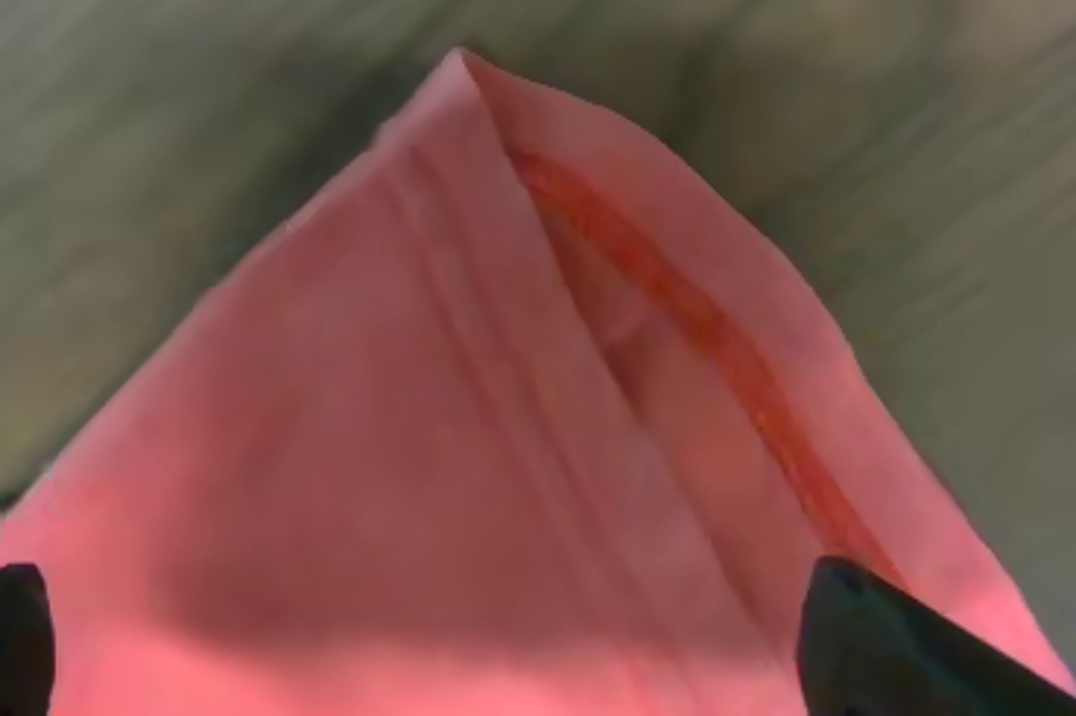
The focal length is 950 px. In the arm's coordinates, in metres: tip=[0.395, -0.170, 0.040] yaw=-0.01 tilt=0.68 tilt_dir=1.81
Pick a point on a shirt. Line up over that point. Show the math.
Shirt: pixel (457, 445)
Where the gripper would land: (479, 600)
Error right in the picture ≈ -0.003 m
Error up in the picture ≈ 0.023 m
Picture right, in the arm's axes = (cos(yaw), sin(yaw)) = (cos(-0.01), sin(-0.01)) = (1.000, -0.010)
Picture up, in the arm's axes = (-sin(yaw), cos(yaw)) = (0.010, 1.000)
Move = error right × picture right + error up × picture up = -0.003 × (1.000, -0.010) + 0.023 × (0.010, 1.000) = (-0.003, 0.023) m
Goal = tip + move = (0.395, -0.170) + (-0.003, 0.023) = (0.392, -0.147) m
Length of the move = √((-0.003)² + 0.023²) = 0.023 m
Lined up to begin with (within 0.02 m)? 0.023 ≥ 0.02, so no
